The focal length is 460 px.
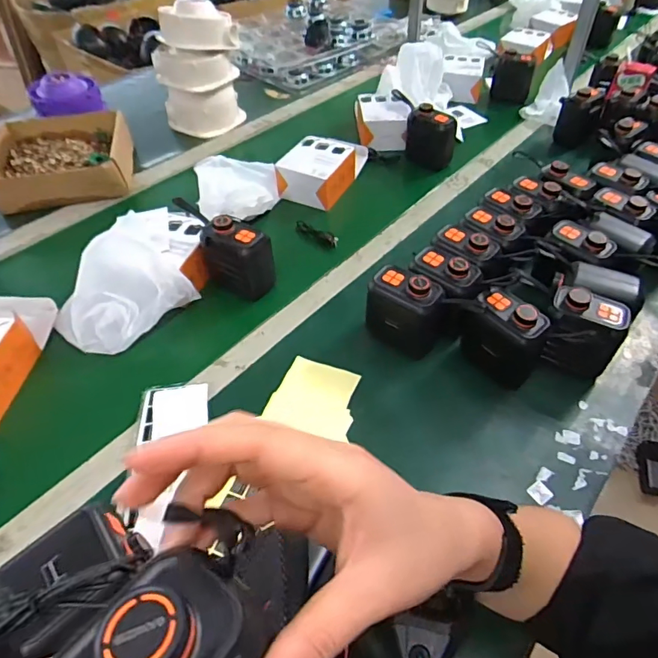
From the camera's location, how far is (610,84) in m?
0.894

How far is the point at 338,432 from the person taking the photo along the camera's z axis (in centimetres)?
51.8

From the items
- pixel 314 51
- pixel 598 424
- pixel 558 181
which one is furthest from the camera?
pixel 314 51

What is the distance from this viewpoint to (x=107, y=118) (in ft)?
2.923

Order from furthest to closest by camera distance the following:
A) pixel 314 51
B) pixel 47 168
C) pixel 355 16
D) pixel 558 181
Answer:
1. pixel 355 16
2. pixel 314 51
3. pixel 47 168
4. pixel 558 181

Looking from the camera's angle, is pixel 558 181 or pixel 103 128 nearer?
pixel 558 181

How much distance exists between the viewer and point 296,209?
816 millimetres

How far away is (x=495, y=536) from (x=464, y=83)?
102.0 centimetres

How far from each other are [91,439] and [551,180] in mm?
726

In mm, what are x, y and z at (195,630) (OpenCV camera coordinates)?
(-41, 94, 152)

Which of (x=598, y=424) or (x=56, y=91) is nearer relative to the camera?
(x=598, y=424)

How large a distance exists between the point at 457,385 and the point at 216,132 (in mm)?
730

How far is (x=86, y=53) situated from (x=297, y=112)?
2.806 ft

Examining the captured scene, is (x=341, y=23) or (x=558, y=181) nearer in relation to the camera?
(x=558, y=181)

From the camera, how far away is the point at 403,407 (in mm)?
553

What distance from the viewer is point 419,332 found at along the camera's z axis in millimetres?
572

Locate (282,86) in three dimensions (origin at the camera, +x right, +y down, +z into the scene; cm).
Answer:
(-10.2, -57.1, 109.0)

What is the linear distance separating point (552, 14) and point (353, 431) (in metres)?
1.321

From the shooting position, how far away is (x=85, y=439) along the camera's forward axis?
614mm

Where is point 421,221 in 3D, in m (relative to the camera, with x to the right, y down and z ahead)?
(0.158, -0.178, 0.743)

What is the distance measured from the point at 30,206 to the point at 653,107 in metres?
1.070

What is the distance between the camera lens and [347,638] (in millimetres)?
164

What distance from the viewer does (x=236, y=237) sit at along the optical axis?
60.8cm
